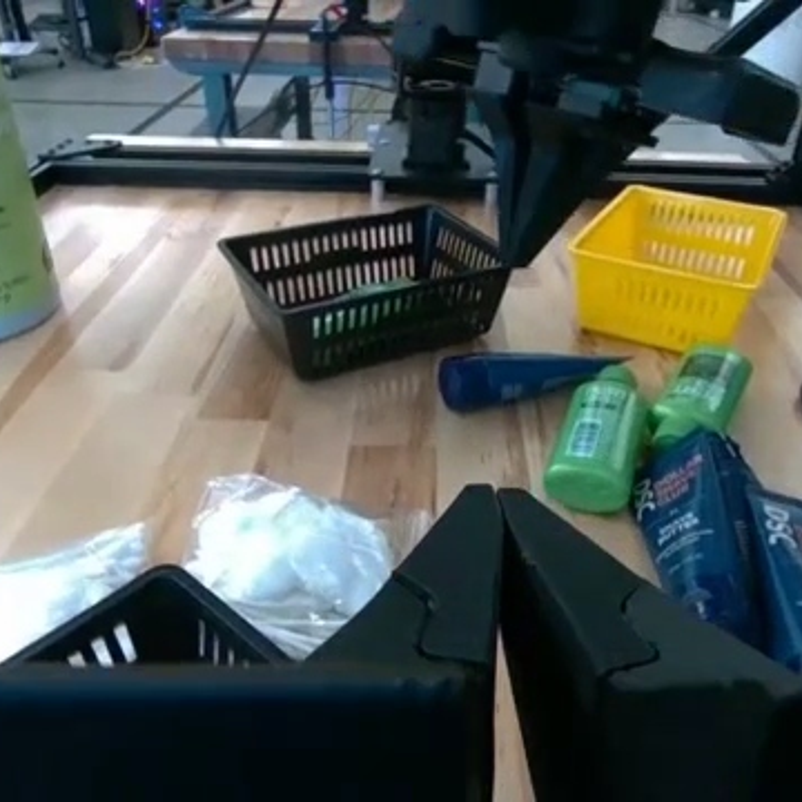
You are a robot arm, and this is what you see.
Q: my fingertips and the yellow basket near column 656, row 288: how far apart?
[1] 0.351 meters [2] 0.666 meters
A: [1]
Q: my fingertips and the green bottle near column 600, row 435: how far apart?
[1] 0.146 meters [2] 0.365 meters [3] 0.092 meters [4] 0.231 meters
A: [4]
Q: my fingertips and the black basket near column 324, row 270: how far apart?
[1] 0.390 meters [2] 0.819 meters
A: [1]
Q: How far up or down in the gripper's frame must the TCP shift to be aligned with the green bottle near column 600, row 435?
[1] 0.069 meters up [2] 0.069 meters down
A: [2]
